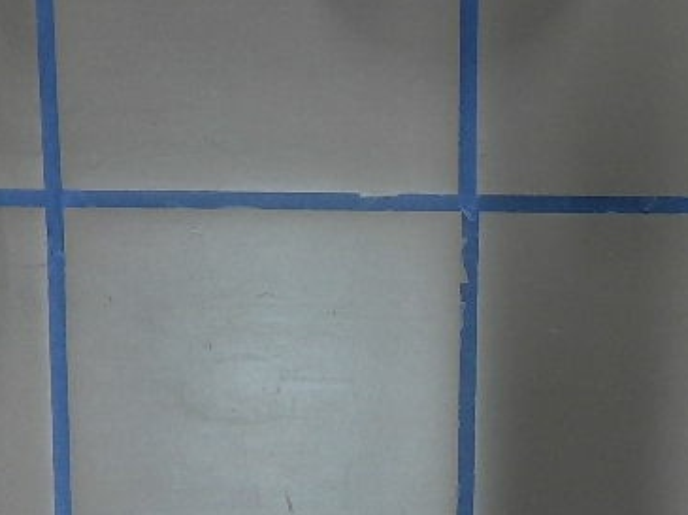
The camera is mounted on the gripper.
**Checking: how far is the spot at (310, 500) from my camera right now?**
0.530m

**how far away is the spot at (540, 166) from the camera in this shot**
0.492m

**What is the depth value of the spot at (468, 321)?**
0.507m

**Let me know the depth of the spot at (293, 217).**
0.513m

